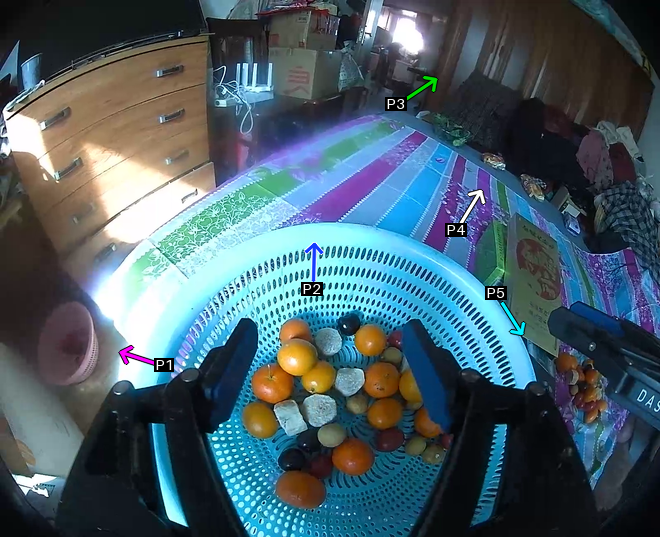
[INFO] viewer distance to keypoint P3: 1475 mm
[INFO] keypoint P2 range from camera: 249 mm
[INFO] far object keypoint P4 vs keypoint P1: keypoint P4
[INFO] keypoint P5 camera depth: 245 mm
